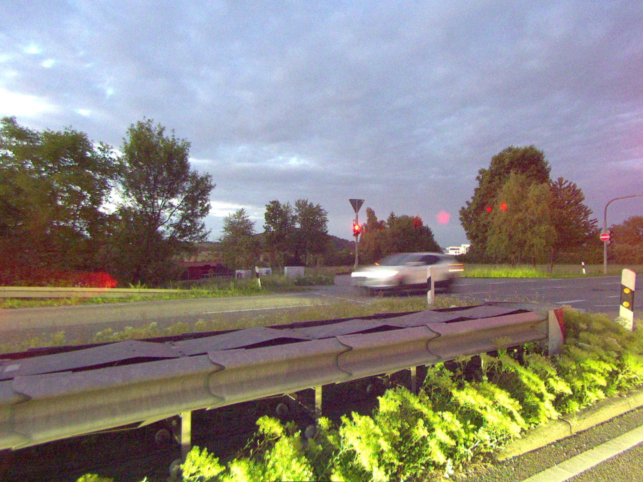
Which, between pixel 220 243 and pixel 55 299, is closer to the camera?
pixel 55 299

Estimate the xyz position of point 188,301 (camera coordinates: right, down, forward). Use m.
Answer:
(-4.41, 1.94, 12.90)

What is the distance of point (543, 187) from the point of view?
111ft

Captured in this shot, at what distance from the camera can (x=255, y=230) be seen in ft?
246

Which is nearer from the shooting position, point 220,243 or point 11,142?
point 11,142

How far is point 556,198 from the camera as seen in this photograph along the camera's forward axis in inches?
1311

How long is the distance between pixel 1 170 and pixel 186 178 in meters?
6.68

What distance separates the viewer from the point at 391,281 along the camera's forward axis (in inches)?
608

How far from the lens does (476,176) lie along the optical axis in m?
42.6

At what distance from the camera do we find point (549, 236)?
33.7 metres

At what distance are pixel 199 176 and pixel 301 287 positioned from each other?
251 inches

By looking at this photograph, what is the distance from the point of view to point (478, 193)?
3958 centimetres

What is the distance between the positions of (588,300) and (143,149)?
16550 millimetres

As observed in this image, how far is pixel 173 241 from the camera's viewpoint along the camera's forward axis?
681 inches

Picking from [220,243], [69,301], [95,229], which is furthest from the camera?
[220,243]

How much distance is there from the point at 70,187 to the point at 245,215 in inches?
2389

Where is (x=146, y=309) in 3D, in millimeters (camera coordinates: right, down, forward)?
(-4943, 1860, 10929)

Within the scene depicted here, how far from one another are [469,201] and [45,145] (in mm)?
36977

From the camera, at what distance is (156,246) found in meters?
18.0

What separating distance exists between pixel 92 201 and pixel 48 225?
186cm

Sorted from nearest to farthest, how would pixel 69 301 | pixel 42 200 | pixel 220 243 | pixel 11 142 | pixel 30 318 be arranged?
pixel 30 318 < pixel 69 301 < pixel 11 142 < pixel 42 200 < pixel 220 243

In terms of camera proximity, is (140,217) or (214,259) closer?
(140,217)

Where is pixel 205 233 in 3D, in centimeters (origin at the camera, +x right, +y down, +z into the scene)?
(-561, -32, 1889)
